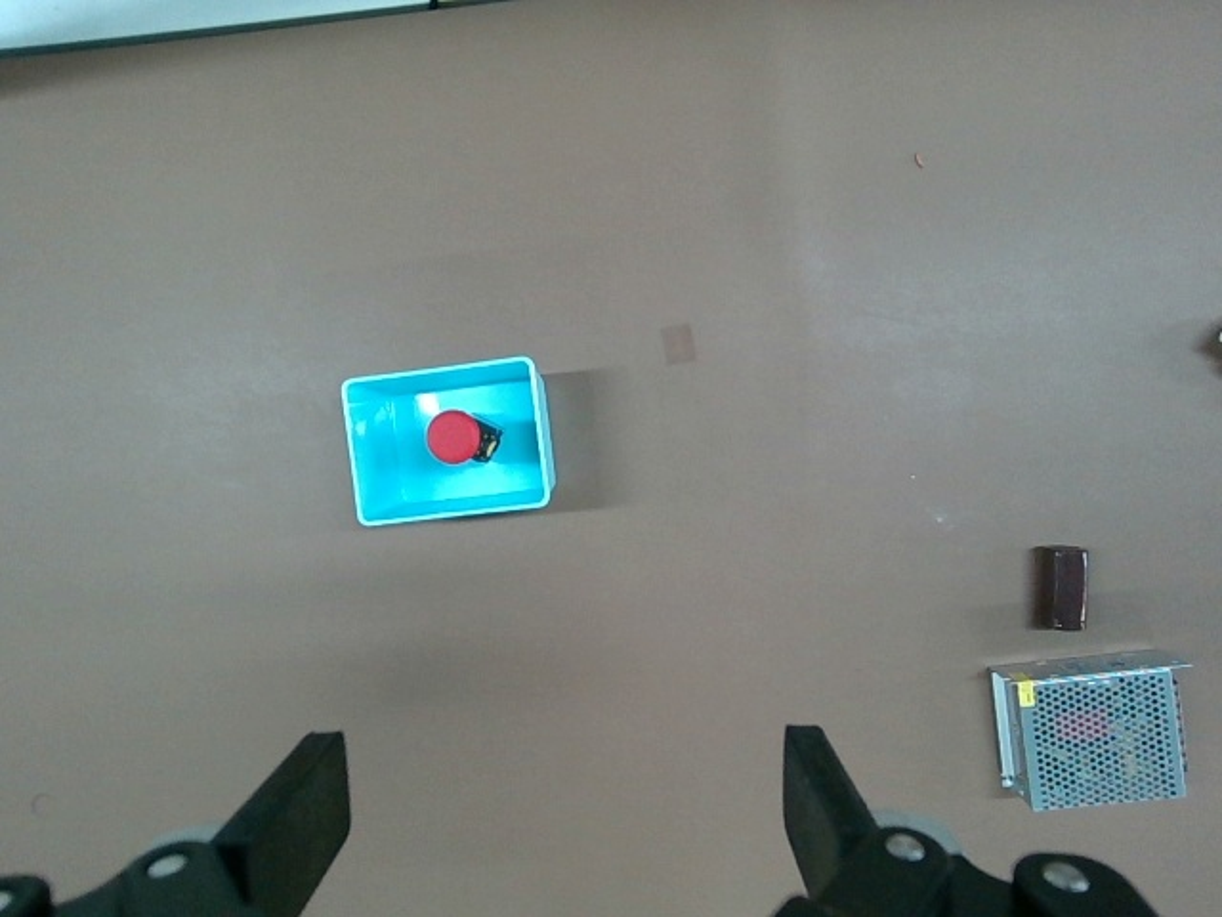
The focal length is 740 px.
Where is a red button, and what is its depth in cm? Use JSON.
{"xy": [455, 434], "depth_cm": 52.1}
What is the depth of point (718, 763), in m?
0.60
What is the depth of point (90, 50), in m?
0.61
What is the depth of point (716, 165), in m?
0.57
